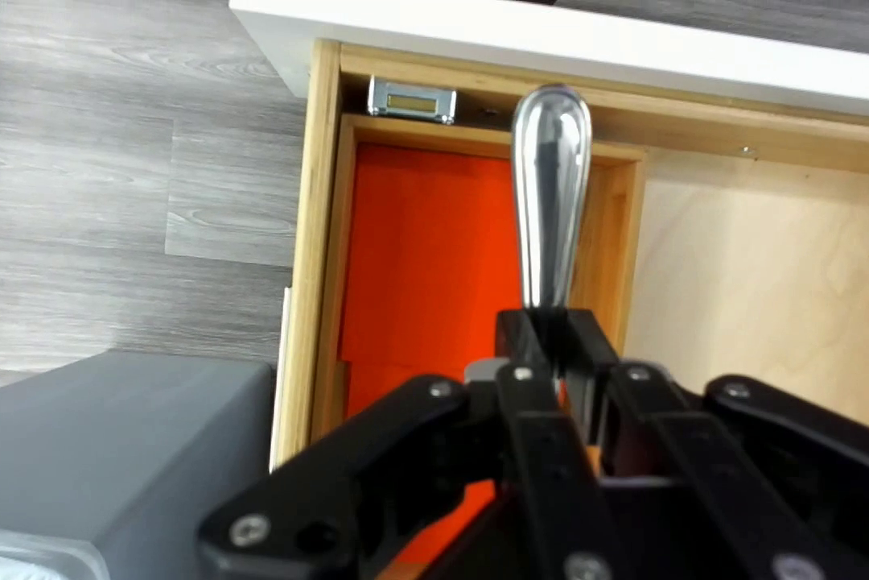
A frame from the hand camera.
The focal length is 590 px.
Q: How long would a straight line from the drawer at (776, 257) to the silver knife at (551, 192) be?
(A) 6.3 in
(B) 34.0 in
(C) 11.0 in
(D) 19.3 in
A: (C)
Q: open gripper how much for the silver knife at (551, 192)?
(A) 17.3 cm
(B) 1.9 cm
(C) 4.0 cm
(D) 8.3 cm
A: (B)
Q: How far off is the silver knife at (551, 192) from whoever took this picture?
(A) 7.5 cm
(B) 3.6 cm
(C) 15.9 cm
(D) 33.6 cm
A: (C)
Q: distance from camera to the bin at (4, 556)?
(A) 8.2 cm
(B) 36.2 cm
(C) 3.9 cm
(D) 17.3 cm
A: (B)
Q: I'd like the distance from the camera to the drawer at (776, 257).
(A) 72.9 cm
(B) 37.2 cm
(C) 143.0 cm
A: (B)
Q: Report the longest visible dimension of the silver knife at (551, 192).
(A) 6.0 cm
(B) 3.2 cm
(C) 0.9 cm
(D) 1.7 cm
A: (A)
